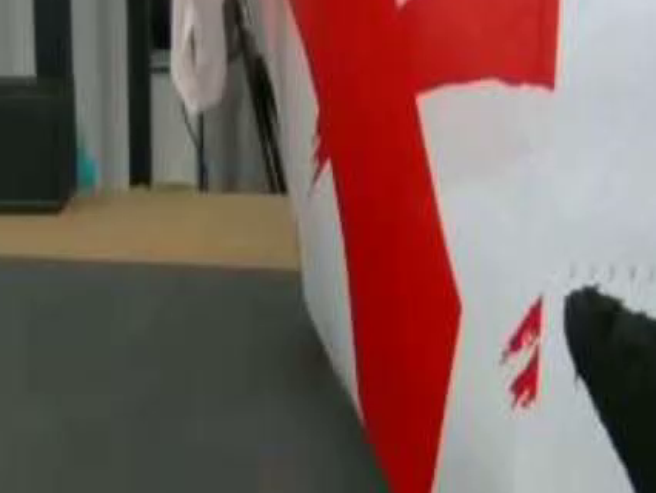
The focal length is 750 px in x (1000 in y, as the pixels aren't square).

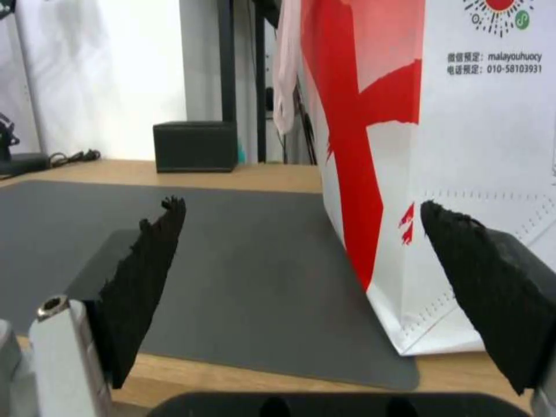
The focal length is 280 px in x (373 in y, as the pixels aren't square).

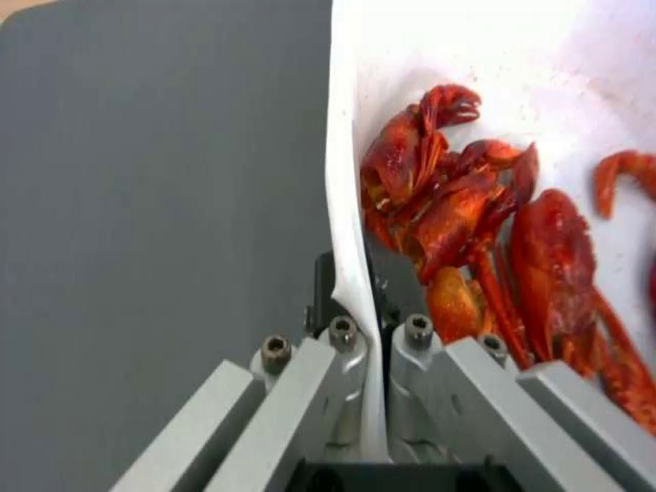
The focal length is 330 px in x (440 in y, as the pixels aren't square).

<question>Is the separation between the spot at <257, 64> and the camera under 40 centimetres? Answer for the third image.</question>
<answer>yes</answer>
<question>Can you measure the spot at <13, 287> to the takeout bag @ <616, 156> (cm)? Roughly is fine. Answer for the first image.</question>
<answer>approximately 43 centimetres</answer>
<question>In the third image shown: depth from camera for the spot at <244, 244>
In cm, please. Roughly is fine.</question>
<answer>approximately 19 centimetres</answer>
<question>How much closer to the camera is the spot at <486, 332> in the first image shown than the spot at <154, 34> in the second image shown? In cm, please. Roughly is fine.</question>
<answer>61 centimetres</answer>
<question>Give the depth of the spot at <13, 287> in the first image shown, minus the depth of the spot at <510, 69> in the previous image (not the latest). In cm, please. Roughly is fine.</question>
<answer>33 centimetres</answer>
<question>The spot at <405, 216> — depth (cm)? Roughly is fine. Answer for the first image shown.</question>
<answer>approximately 23 centimetres</answer>
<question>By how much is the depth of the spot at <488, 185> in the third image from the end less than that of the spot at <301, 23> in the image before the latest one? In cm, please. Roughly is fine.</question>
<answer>5 centimetres</answer>
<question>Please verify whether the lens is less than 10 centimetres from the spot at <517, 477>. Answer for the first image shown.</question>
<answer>no</answer>
